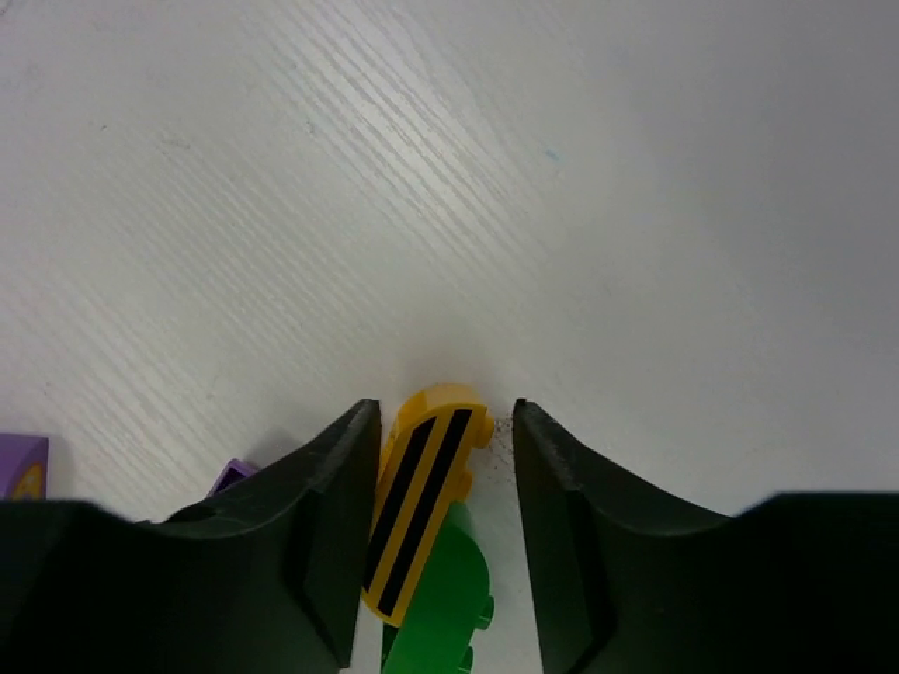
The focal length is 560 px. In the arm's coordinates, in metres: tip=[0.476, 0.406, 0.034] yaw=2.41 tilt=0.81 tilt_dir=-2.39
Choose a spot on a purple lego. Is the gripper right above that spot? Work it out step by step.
Purple lego: pixel (23, 452)
Spot straight below the gripper: (444, 412)
Gap right in the image ≈ -0.119 m
Gap up in the image ≈ -0.011 m
Image right, in the arm's axes = (cos(yaw), sin(yaw)) = (cos(2.41), sin(2.41)) = (-0.744, 0.668)
Image up, in the arm's axes = (-sin(yaw), cos(yaw)) = (-0.668, -0.744)
Move = gap right × image right + gap up × image up = -0.119 × (-0.744, 0.668) + (-0.011) × (-0.668, -0.744) = (0.096, -0.071) m
Goal = tip + move = (0.476, 0.406) + (0.096, -0.071) = (0.572, 0.335) m
Length of the move = √(0.096² + (-0.071)²) = 0.119 m
Lined up (within 0.02 m)? 0.119 ≥ 0.02, so no
